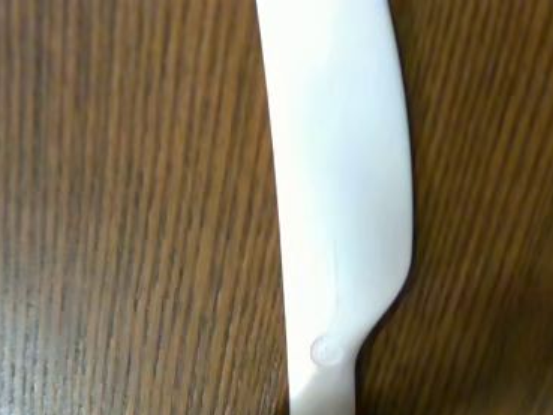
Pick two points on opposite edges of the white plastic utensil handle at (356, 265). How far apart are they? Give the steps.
Actual span ≈ 2.1 cm
Edges: (283, 271), (407, 262)
Span in the image = √((407 − 283)² + (271 − 262)²) = 124 px
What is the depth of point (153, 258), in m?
0.08
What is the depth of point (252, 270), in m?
0.08
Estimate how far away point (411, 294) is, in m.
0.09
